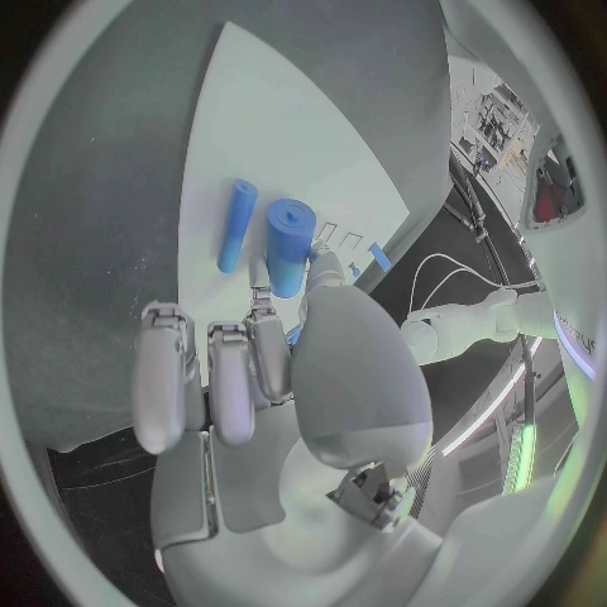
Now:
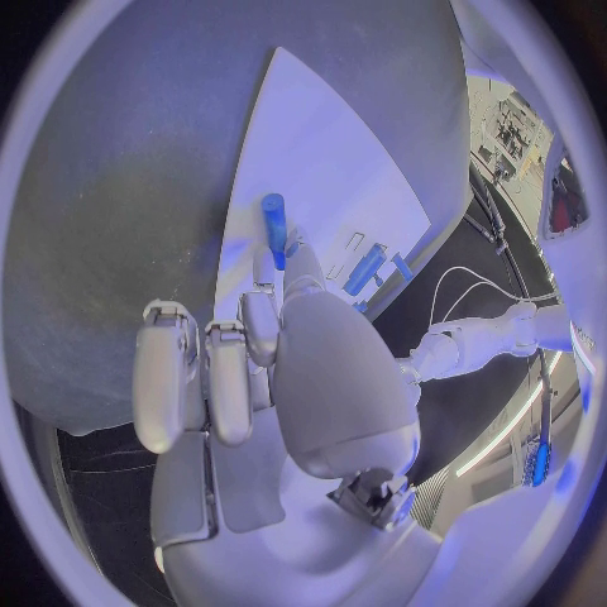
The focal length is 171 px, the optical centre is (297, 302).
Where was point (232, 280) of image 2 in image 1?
[193, 283]
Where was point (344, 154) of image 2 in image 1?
[311, 139]
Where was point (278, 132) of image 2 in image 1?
[231, 116]
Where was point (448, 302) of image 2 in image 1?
[427, 290]
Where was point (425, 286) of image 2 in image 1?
[404, 275]
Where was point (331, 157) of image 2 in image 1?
[296, 142]
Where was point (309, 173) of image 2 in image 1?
[270, 161]
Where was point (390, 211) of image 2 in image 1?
[365, 200]
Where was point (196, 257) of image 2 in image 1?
[153, 262]
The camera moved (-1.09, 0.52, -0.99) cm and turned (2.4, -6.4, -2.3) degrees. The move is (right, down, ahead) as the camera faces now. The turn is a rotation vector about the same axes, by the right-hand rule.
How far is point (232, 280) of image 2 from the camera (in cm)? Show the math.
Same point in image 1: (193, 283)
Lens distortion: too large to triangulate
Depth by eye ≈ 13.3 cm
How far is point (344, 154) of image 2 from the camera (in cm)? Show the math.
Same point in image 1: (311, 139)
Lens distortion: too large to triangulate
Depth by eye ≈ 10.0 cm
